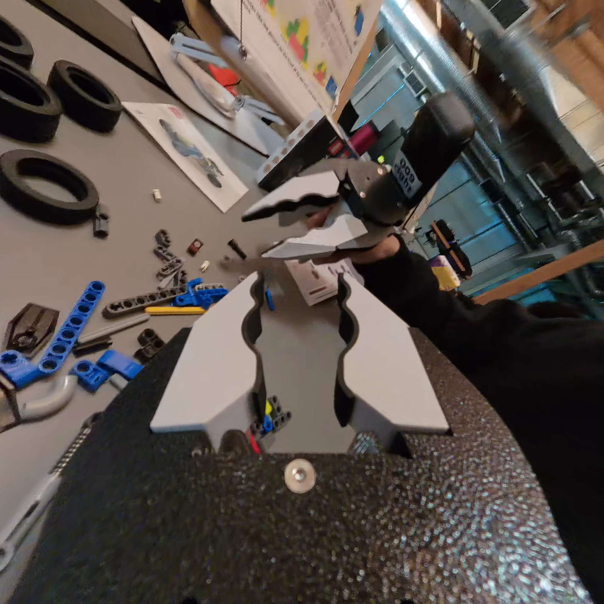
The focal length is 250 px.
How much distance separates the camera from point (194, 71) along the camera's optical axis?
0.429 m

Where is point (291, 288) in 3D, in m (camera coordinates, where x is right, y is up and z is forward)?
(-0.013, 0.017, 0.332)

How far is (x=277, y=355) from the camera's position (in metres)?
0.245

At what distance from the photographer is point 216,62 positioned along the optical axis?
346mm

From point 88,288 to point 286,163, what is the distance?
0.336 meters

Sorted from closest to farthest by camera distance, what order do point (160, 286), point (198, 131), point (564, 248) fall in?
point (160, 286)
point (198, 131)
point (564, 248)

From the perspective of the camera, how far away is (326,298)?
0.375m

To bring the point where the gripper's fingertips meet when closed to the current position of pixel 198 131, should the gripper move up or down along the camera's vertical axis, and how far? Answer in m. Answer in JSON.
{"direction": "up", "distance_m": 0.221}

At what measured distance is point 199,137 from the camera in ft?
1.098

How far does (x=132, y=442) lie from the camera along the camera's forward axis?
0.059 meters

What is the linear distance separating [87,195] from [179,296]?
8.3 centimetres

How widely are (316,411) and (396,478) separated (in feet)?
0.690

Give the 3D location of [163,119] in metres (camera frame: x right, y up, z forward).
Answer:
(-0.156, 0.206, 0.286)

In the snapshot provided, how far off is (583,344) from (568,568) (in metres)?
0.359

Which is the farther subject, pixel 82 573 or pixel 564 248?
pixel 564 248

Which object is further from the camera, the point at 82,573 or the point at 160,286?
the point at 160,286

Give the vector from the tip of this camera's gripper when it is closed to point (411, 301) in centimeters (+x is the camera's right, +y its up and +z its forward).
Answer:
(16.1, -1.4, 22.1)

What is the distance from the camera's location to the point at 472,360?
1.217 ft

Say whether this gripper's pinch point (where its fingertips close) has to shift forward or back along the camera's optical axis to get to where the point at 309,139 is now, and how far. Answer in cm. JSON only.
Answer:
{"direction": "forward", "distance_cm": 21.2}

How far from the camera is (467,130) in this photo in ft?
0.592

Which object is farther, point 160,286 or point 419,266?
point 419,266

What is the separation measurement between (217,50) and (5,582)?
443 millimetres

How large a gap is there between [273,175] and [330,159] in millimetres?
177

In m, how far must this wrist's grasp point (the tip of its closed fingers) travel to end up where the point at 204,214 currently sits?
0.174

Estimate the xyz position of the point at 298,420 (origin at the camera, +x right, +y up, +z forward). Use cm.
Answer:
(-0.3, -10.4, 22.3)

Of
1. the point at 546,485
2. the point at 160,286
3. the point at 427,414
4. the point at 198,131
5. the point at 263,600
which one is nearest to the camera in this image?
the point at 263,600

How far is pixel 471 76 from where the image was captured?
14.901ft
